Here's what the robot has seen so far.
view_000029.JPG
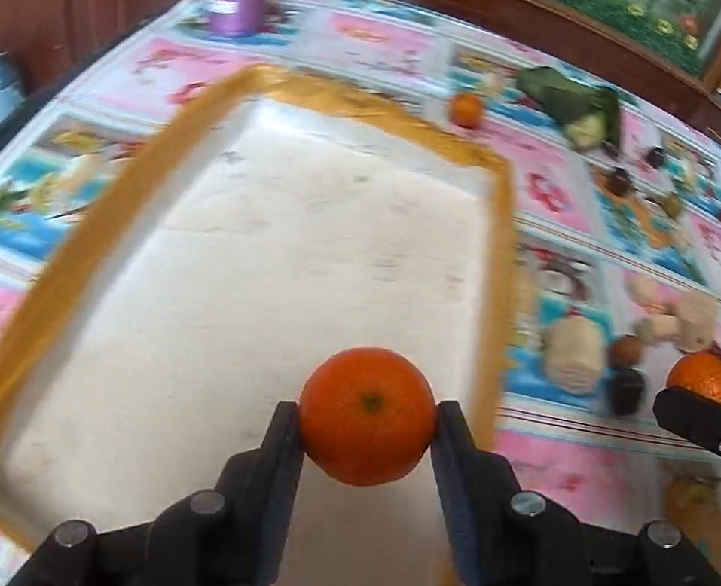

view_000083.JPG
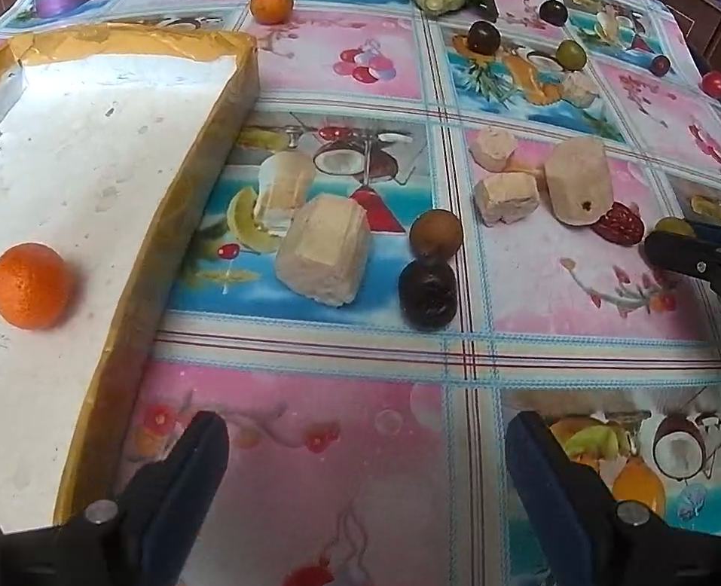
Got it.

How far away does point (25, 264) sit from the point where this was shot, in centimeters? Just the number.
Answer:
14.0
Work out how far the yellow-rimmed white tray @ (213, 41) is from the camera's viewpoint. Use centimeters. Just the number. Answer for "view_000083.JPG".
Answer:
21.9
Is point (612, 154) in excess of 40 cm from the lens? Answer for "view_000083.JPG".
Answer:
no
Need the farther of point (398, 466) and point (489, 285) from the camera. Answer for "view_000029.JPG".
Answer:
point (489, 285)
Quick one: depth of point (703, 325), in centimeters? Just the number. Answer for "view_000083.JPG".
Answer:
19.2
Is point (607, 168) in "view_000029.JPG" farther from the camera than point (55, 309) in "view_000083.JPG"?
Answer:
yes
